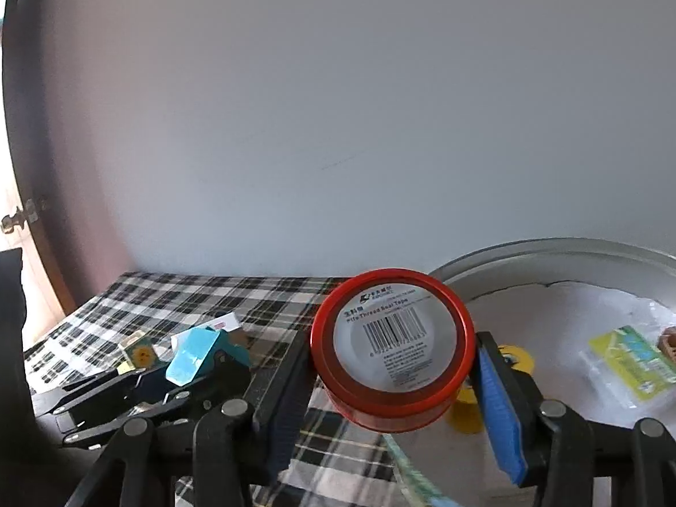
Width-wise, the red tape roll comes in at 0.051 m.
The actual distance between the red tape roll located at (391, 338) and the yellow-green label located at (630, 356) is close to 0.187 m.
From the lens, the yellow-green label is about 0.190 m away.
